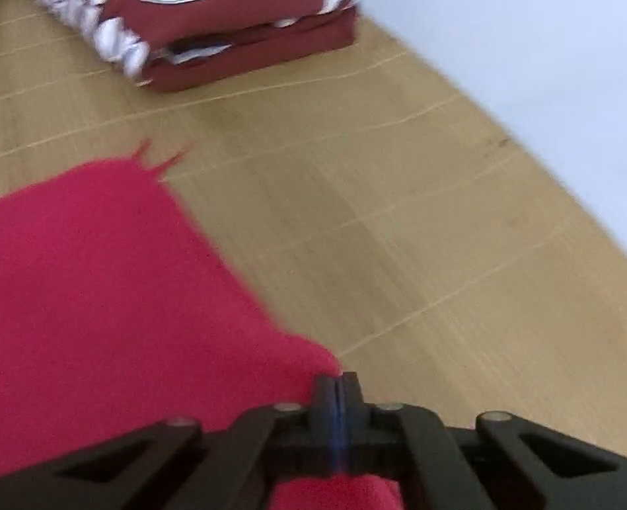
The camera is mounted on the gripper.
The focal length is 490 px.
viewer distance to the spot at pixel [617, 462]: 7 cm.
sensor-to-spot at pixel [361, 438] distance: 10 cm.
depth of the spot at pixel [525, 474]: 7 cm.
